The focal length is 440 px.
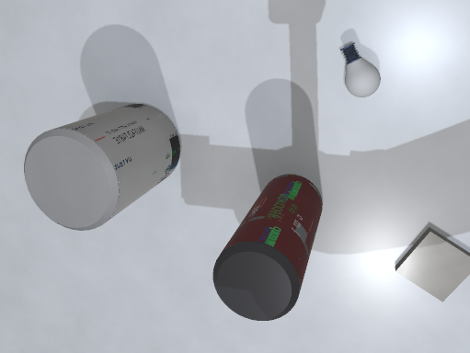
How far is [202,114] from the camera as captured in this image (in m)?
0.38

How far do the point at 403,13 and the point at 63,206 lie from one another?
276 millimetres

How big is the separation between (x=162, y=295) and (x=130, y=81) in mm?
215

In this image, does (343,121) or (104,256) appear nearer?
(343,121)

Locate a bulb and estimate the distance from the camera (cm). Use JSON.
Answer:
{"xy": [360, 74], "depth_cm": 30.6}

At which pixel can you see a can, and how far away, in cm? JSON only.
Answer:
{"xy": [271, 250], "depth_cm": 25.0}

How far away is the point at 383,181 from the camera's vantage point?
35.0 centimetres

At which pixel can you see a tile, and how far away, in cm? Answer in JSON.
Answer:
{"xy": [436, 263], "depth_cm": 35.0}

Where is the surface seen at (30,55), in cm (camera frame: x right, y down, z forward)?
(-18.7, -11.1, 40.8)

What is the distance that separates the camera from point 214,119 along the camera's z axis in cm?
37.5

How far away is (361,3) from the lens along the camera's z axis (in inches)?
12.34

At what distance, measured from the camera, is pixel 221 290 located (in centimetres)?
26.5

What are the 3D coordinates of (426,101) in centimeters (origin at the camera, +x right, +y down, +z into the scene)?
(14.3, -5.6, 32.2)

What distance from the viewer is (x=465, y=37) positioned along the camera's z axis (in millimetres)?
301

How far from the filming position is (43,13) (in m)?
0.39

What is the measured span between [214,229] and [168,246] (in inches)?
2.11

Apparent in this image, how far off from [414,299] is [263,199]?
0.17 metres

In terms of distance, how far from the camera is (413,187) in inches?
13.56
